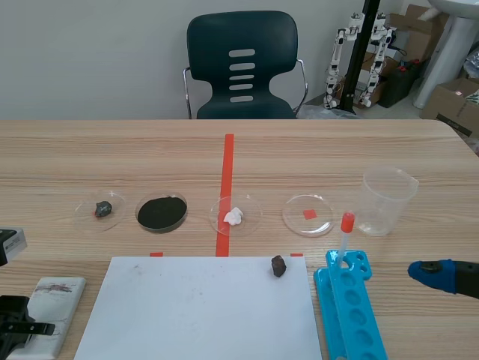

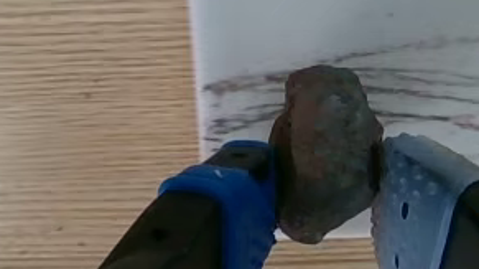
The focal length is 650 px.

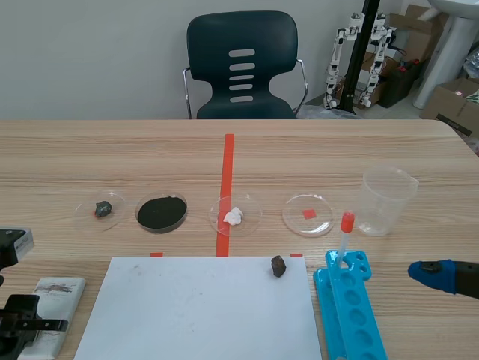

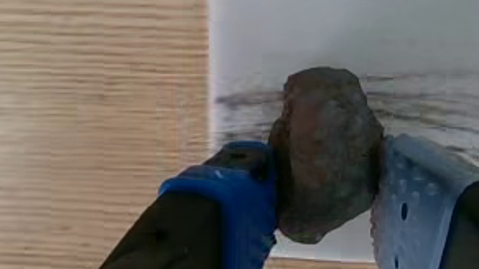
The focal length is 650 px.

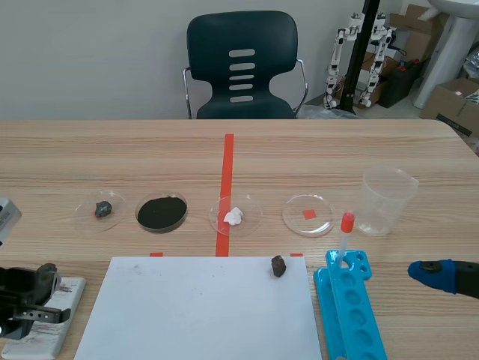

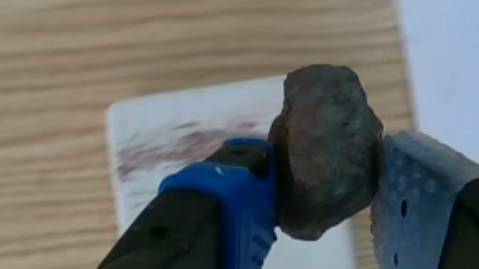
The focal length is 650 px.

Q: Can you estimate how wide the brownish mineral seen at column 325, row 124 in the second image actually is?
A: 20 mm
